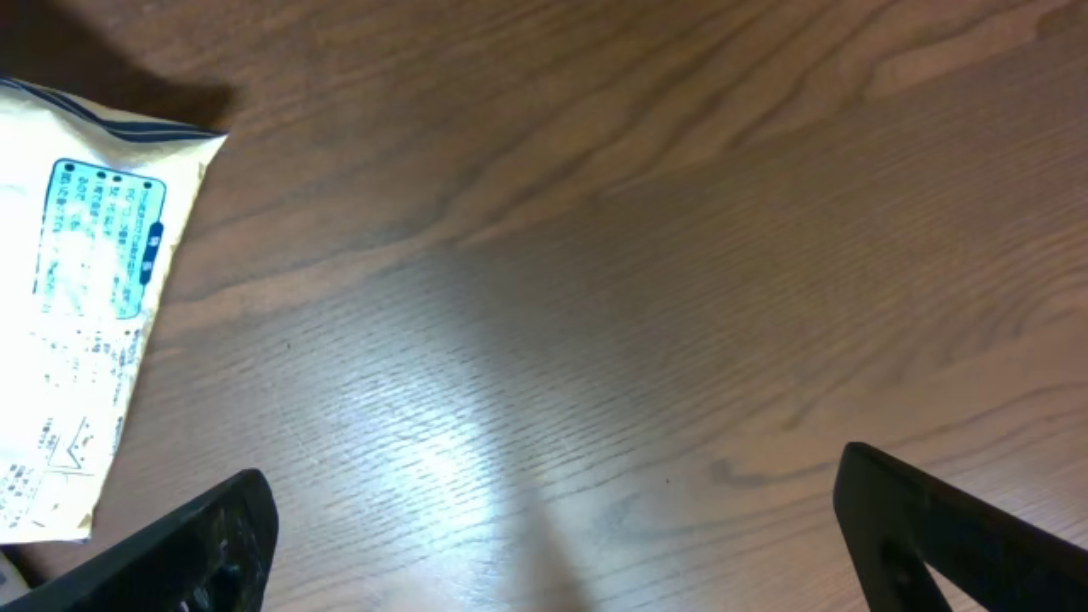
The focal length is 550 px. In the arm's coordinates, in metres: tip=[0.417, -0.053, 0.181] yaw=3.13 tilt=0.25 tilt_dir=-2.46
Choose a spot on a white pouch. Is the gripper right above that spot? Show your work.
White pouch: pixel (104, 167)
Where the gripper would land: (468, 274)
Error right in the image: about -0.131 m
Error up in the image: about 0.053 m
Image right, in the arm's axes = (cos(yaw), sin(yaw)) = (cos(3.13), sin(3.13)) = (-1.000, 0.012)
Image up, in the arm's axes = (-sin(yaw), cos(yaw)) = (-0.012, -1.000)
Move = error right * image right + error up * image up = -0.131 * (-1.000, 0.012) + 0.053 * (-0.012, -1.000) = (0.130, -0.055) m
Goal = tip + move = (0.417, -0.053) + (0.130, -0.055) = (0.547, -0.108) m
Distance to move = sqrt(0.130^2 + (-0.055)^2) = 0.141 m
Lined up (within 0.02 m)? 0.141 >= 0.02, so no
